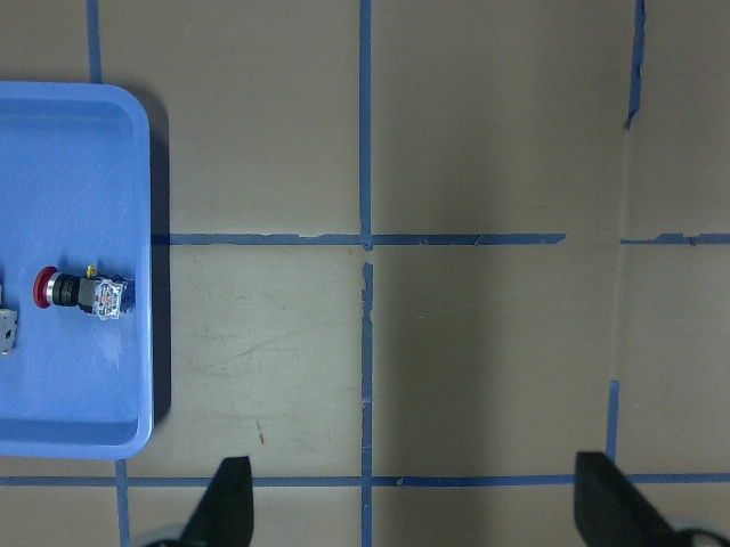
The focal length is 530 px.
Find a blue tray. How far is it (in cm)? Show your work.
Pixel: (74, 139)
Edges: (76, 84), (76, 457)
Apparent span = 457 - 84 = 373 px
Physical span ≈ 33.1 cm
Depth = focal length · physical span / apparent span = 530 · 33.1 / 373 = 47.0 cm
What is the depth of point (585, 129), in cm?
48.3
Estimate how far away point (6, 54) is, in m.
0.468
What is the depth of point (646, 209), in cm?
49.3
